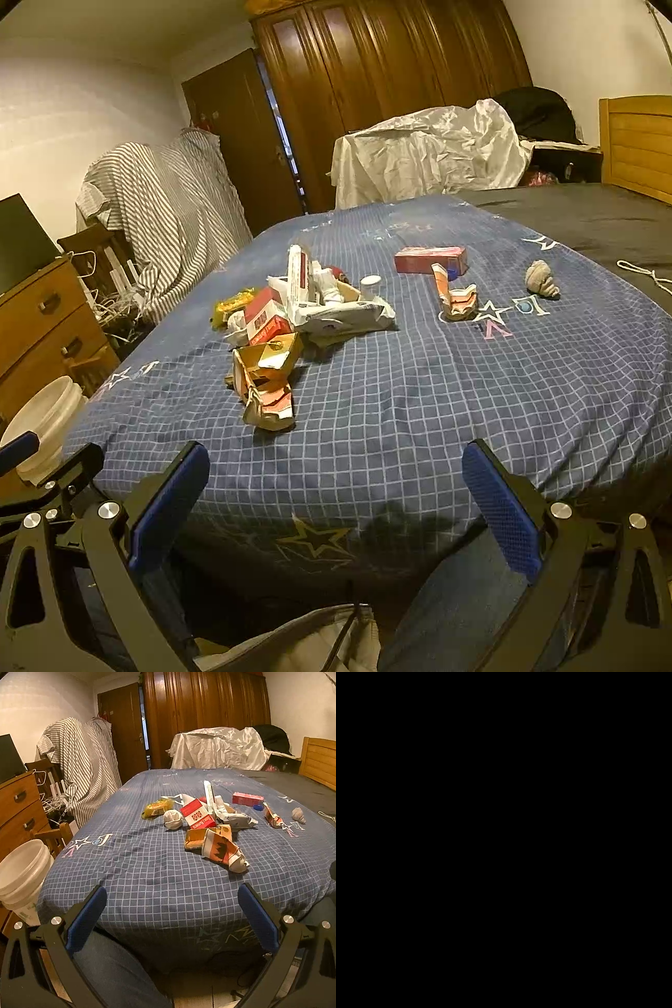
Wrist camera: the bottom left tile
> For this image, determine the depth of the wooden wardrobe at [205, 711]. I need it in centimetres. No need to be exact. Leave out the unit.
164
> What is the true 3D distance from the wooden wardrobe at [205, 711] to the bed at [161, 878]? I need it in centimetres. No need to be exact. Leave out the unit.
240
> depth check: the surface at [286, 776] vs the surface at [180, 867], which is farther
surface at [286, 776]
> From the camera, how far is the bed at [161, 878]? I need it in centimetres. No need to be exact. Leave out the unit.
26
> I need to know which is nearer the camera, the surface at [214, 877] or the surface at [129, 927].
surface at [129, 927]
